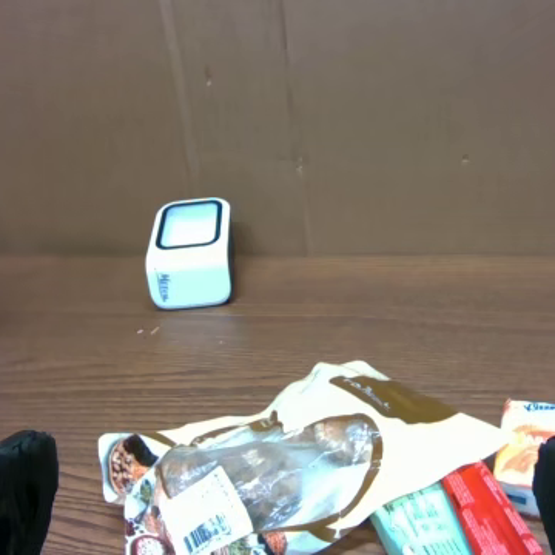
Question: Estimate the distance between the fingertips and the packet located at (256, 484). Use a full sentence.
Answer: The gap from the gripper tips to the packet located at (256, 484) is around 7.9 in.

